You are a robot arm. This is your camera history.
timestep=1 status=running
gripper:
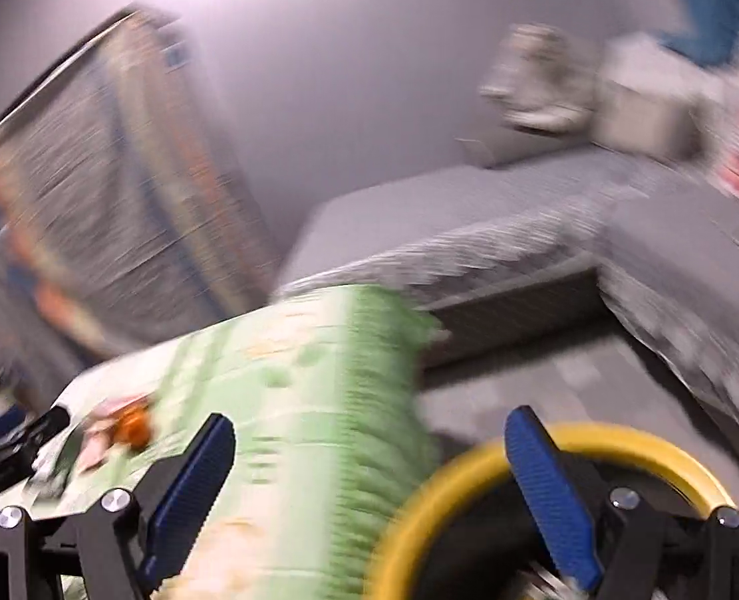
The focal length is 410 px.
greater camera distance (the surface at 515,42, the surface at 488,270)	surface at 515,42
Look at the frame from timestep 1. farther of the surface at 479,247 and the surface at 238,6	surface at 238,6
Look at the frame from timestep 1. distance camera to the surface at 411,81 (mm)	1730
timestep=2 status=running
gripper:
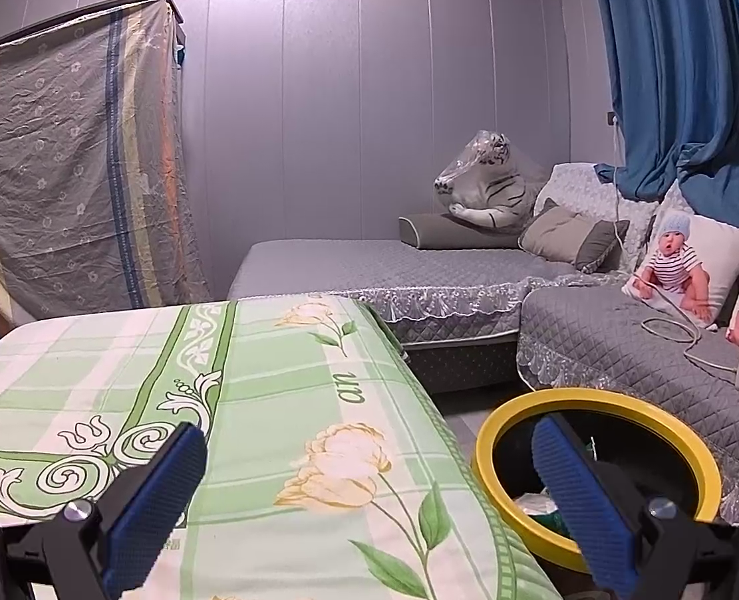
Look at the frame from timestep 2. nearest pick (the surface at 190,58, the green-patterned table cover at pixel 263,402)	green-patterned table cover at pixel 263,402
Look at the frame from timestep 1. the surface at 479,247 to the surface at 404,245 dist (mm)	205
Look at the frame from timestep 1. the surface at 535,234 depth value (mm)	1017
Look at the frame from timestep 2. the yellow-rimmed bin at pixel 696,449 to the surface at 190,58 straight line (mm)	2329
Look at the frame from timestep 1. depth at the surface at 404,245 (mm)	1101
